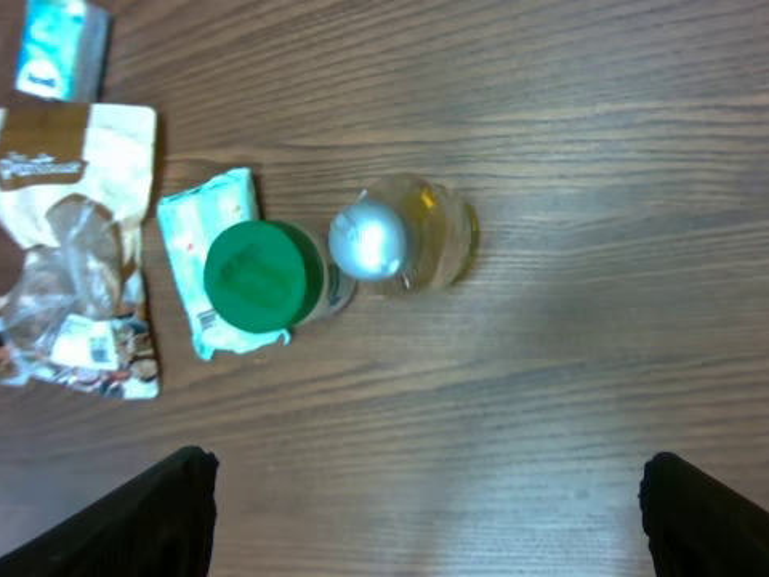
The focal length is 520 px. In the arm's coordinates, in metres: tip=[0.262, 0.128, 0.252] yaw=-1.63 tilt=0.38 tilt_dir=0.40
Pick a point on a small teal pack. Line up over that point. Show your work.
Small teal pack: at (63, 53)
Going straight down, the gripper lands at: (510, 304)
Error right in the picture ≈ -0.323 m
Error up in the picture ≈ 0.178 m
Picture right, in the arm's axes = (cos(yaw), sin(yaw)) = (cos(-1.63), sin(-1.63)) = (-0.059, -0.998)
Picture up, in the arm's axes = (-sin(yaw), cos(yaw)) = (0.998, -0.059)
Move = error right * picture right + error up * picture up = -0.323 * (-0.059, -0.998) + 0.178 * (0.998, -0.059) = (0.197, 0.312) m
Target = tip + move = (0.262, 0.128) + (0.197, 0.312) = (0.459, 0.440) m
Distance to move = sqrt(0.197^2 + 0.312^2) = 0.369 m
Lined up to begin with (within 0.02 m)? 0.369 >= 0.02, so no
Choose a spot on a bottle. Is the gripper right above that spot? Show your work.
Bottle: at (404, 233)
Going straight down, the gripper lands at: (510, 304)
Error right in the picture ≈ -0.033 m
Error up in the picture ≈ 0.046 m
Picture right, in the arm's axes = (cos(yaw), sin(yaw)) = (cos(-1.63), sin(-1.63)) = (-0.059, -0.998)
Picture up, in the arm's axes = (-sin(yaw), cos(yaw)) = (0.998, -0.059)
Move = error right * picture right + error up * picture up = -0.033 * (-0.059, -0.998) + 0.046 * (0.998, -0.059) = (0.048, 0.030) m
Target = tip + move = (0.262, 0.128) + (0.048, 0.030) = (0.310, 0.158) m
Distance to move = sqrt(0.048^2 + 0.030^2) = 0.057 m
Lined up (within 0.02 m)? 0.057 >= 0.02, so no
